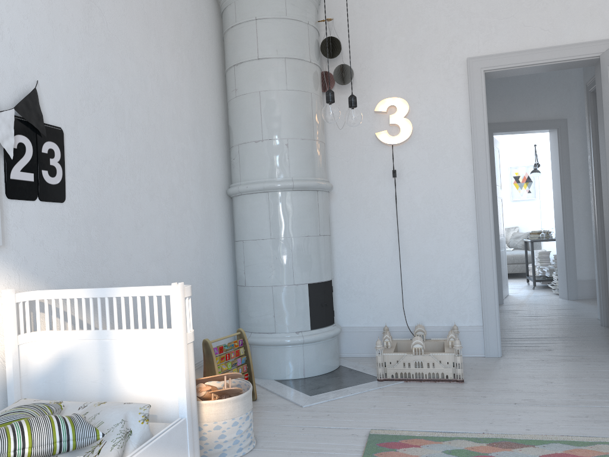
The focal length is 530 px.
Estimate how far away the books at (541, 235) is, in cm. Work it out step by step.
Opposite edges: (529, 237), (550, 236)
Physical size ≈ 32.8 cm
Apparent size = √((550 - 529)² + (237 - 236)²) = 21 px
Distance from the camera = focal length · physical size / apparent size = 530 · 32.8 / 21 = 827.8 cm
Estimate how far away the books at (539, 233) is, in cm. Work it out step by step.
Opposite edges: (530, 233), (548, 234)
Physical size ≈ 28.0 cm
Apparent size = √((548 - 530)² + (234 - 233)²) = 18 px
Distance from the camera = focal length · physical size / apparent size = 530 · 28.0 / 18 = 824.4 cm
